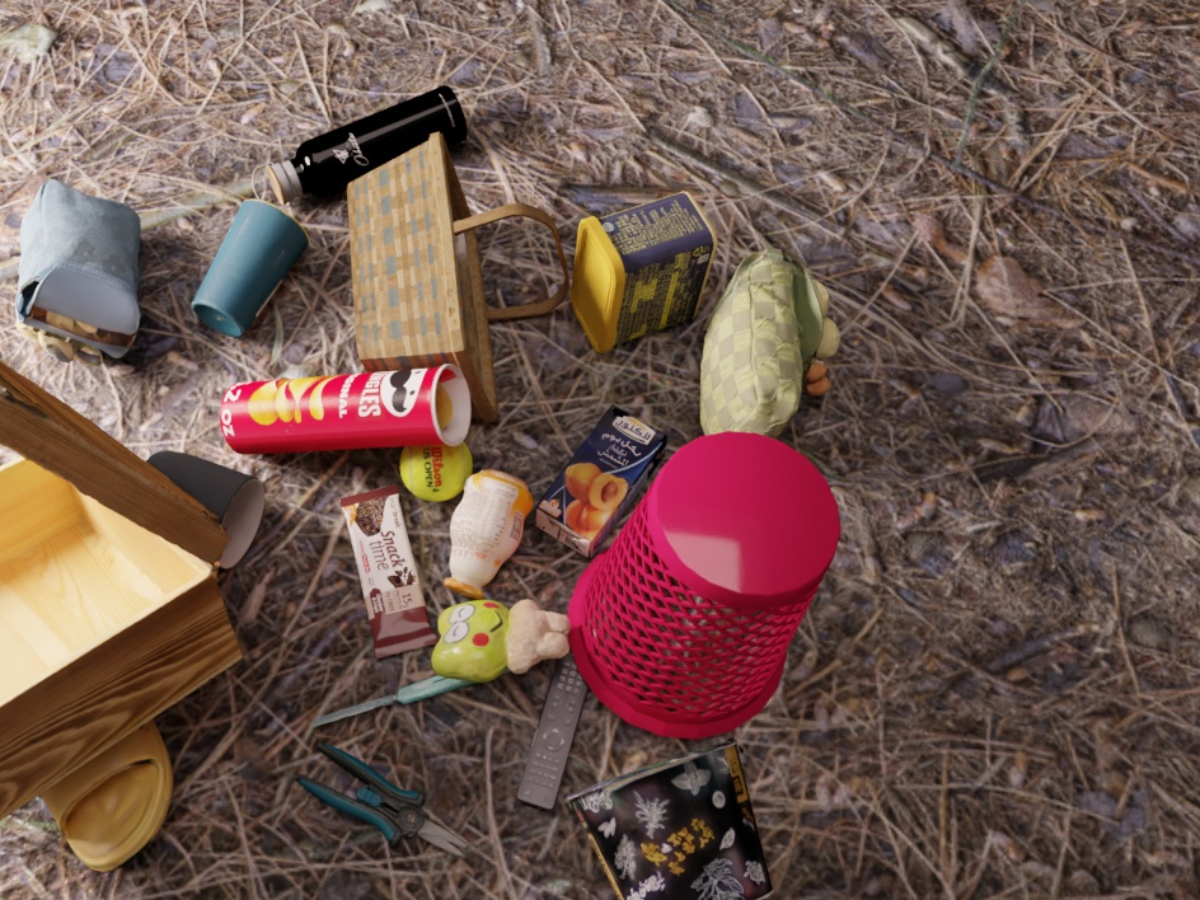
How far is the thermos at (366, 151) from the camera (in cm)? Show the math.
Edges: (270, 189), (463, 112)
True size across the view ≈ 21.9 cm
Size in the image = √((463 - 270)² + (189 - 112)²) = 208 px
Focal length ≈ 1170 px
Distance from the camera = focal length × true size / size in the image = 1170 × 21.9 / 208 = 123.2 cm
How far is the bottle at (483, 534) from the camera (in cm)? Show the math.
Edges: (508, 473), (459, 595)
True size across the view ≈ 11.4 cm
Size in the image = √((508 - 459)² + (595 - 473)²) = 131 px
Distance from the camera = focal length × true size / size in the image = 1170 × 11.4 / 131 = 101.8 cm
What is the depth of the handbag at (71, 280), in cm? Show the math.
Edges: (59, 181), (59, 360)
True size across the view ≈ 17.5 cm
Size in the image = 360 - 181 = 179 px
Distance from the camera = focal length × true size / size in the image = 1170 × 17.5 / 179 = 114.4 cm
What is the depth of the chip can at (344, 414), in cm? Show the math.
Edges: (219, 414), (471, 403)
True size across the view ≈ 22.3 cm
Size in the image = √((471 - 219)² + (414 - 403)²) = 252 px
Distance from the camera = focal length × true size / size in the image = 1170 × 22.3 / 252 = 103.5 cm
